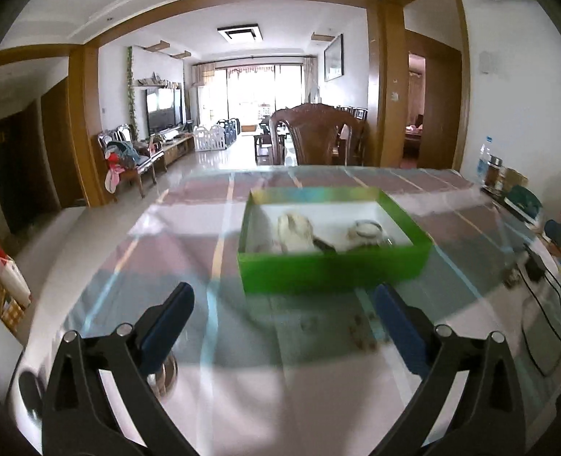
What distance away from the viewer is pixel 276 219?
448mm

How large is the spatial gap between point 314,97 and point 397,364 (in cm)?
608.3

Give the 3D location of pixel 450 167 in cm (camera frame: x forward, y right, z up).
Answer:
(234.5, 235.0, 81.1)

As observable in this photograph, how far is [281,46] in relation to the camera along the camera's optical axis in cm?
397.0

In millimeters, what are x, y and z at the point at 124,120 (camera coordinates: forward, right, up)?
(2637, -2548, 1712)

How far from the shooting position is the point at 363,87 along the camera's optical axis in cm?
241.0

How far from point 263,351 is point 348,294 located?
14.3cm

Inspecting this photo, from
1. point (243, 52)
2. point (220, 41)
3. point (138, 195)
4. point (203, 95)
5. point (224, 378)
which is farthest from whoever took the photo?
point (203, 95)

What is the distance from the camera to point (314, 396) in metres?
0.177

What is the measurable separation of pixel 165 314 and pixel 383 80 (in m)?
2.503

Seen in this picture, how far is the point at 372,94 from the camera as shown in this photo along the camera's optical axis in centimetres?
198.9

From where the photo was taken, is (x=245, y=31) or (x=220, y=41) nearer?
(x=245, y=31)

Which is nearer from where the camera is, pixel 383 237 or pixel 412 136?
pixel 383 237

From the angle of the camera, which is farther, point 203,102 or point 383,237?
point 203,102

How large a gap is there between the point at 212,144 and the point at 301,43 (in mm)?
3108

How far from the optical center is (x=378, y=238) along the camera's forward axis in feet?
1.313

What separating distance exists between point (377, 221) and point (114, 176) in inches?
119.76

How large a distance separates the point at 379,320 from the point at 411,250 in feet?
0.340

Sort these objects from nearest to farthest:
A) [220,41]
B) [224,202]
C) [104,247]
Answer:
[224,202]
[104,247]
[220,41]

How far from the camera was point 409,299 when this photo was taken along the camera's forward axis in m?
0.274

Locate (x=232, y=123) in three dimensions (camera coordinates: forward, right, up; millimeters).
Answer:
(4820, -1141, 2477)

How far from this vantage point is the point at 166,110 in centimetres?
382.7

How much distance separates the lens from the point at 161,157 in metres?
3.253
